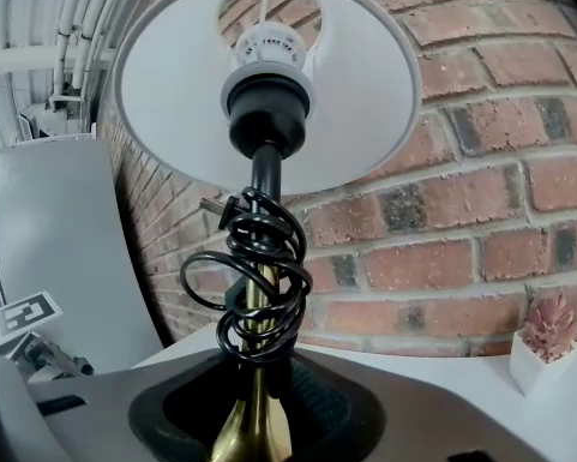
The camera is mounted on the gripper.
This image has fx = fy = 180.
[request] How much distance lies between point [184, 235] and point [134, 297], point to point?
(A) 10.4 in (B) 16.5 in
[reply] B
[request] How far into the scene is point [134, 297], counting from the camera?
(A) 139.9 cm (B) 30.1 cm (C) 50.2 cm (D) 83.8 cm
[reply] C
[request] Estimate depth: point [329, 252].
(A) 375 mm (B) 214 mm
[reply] B
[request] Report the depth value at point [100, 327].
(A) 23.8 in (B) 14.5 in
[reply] B
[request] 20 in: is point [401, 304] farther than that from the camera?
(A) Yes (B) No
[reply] B
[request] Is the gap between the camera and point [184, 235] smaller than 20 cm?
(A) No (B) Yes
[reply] A
